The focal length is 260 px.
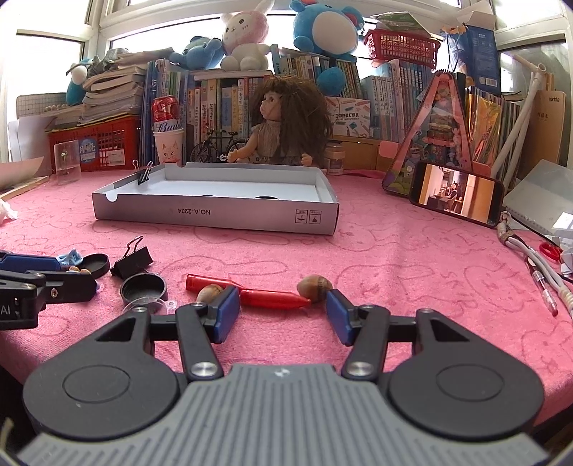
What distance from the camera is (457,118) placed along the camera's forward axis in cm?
36.1

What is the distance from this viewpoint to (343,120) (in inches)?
23.81

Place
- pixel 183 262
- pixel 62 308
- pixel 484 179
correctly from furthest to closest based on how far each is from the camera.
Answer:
pixel 484 179, pixel 183 262, pixel 62 308

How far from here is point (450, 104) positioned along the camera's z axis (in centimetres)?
36.0

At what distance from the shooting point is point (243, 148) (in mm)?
548

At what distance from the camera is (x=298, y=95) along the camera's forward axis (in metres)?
0.488

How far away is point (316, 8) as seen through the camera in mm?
541

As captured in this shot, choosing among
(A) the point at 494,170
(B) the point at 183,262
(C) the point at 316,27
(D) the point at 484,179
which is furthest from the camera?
(C) the point at 316,27

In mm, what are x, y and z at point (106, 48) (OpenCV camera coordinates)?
(-706, -718, 703)

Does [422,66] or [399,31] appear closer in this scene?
[399,31]

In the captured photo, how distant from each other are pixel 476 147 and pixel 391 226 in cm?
48.5

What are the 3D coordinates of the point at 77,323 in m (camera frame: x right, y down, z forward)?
(-0.137, 0.063, 0.130)

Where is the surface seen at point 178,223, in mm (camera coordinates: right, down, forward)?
(-117, -5, 282)

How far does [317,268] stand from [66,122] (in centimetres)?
86.7

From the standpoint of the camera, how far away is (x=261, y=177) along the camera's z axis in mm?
483

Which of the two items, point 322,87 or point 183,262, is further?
point 322,87

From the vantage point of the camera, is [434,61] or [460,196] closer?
[460,196]

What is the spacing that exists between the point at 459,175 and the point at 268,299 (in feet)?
1.281

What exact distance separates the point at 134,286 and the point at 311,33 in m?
0.699

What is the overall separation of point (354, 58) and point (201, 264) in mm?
718

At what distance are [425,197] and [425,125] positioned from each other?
0.130 meters

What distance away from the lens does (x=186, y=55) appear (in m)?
0.598

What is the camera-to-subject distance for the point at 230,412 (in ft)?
0.138
